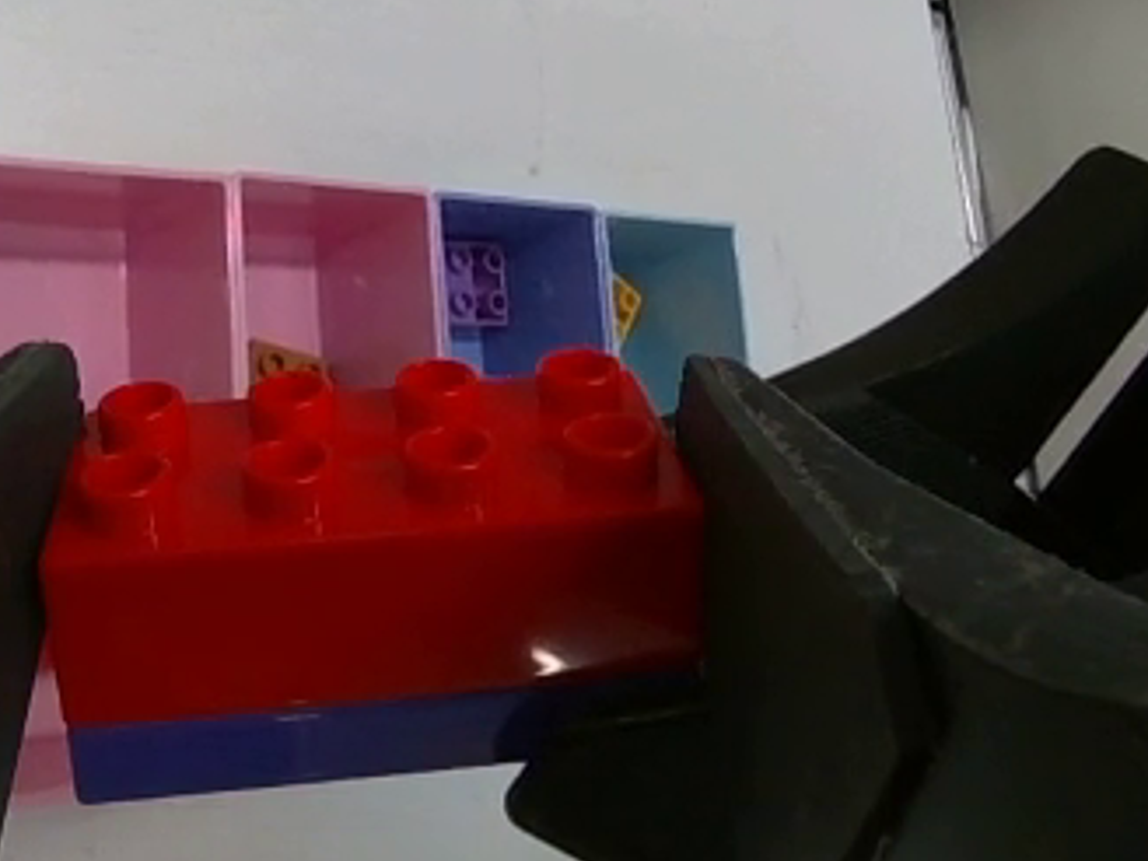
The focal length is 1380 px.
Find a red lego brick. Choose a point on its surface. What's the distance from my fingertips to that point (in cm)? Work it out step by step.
Where the fingertips would meet: pixel (375, 385), depth ≈ 14.9 cm
Red lego brick: pixel (439, 533), depth ≈ 12.8 cm
Ahead = object depth - fingertip depth = 12.8 - 14.9 = -2.1 cm
Right of the fingertips ≈ 0.7 cm
Down from the fingertips ≈ 1.1 cm
Straight-line distance = √(ahead² + right² + down²) = √((-2.1)² + 0.7² + 1.1²) = 2.5 cm
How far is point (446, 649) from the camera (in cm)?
13.2
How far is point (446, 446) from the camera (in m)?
0.138
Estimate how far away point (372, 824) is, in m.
0.474
